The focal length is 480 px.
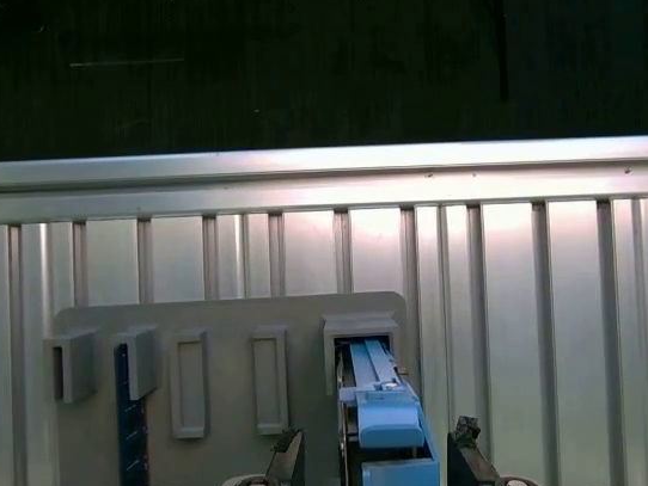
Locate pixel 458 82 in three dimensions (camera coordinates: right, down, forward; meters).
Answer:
(0.306, -0.365, 1.068)

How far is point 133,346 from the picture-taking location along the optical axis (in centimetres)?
25.7

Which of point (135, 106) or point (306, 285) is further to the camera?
point (135, 106)

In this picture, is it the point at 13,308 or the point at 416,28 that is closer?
the point at 13,308

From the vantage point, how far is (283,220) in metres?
0.285

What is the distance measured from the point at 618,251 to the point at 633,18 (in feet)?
3.640

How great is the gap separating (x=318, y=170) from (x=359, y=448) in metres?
0.186

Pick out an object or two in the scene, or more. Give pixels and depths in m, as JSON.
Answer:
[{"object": "upright disk", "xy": [130, 445], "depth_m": 0.260}]

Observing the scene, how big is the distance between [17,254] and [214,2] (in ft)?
3.194

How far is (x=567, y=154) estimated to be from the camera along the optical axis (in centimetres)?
27.9

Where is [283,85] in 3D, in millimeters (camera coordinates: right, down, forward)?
(-89, -356, 1078)

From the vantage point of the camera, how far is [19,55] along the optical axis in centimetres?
110.7

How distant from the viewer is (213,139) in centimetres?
108.3

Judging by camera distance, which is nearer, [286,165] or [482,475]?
[482,475]

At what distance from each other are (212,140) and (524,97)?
0.719m

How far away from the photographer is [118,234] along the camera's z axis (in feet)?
0.944

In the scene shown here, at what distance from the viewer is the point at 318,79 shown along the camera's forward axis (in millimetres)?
1075

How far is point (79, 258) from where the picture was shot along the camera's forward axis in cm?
29.0
